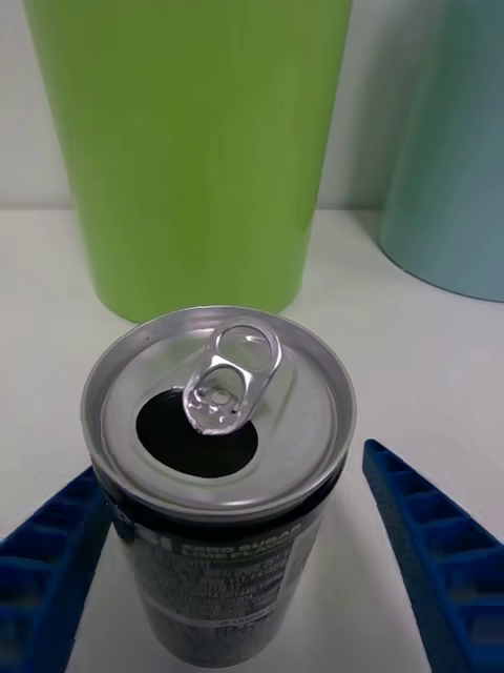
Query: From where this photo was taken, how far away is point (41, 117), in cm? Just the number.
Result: 33
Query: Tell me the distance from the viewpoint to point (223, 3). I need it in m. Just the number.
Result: 0.15
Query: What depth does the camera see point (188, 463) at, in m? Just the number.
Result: 0.07
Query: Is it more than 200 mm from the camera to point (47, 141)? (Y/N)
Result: Y
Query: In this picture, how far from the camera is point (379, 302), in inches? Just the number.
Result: 12
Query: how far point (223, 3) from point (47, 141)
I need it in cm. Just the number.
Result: 25
